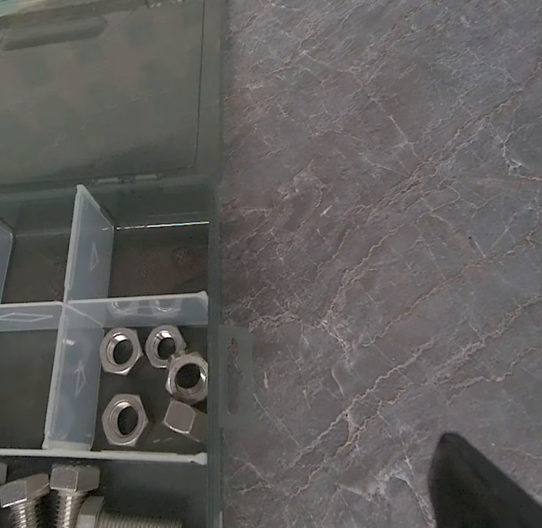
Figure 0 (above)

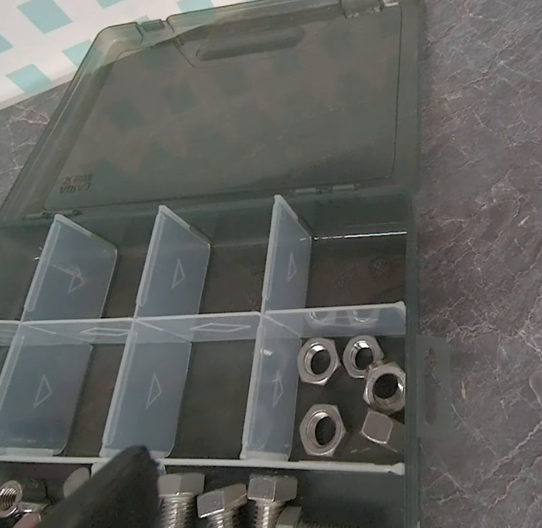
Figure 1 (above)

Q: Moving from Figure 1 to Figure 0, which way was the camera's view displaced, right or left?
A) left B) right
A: B) right
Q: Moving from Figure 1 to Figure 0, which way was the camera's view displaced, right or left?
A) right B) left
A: A) right
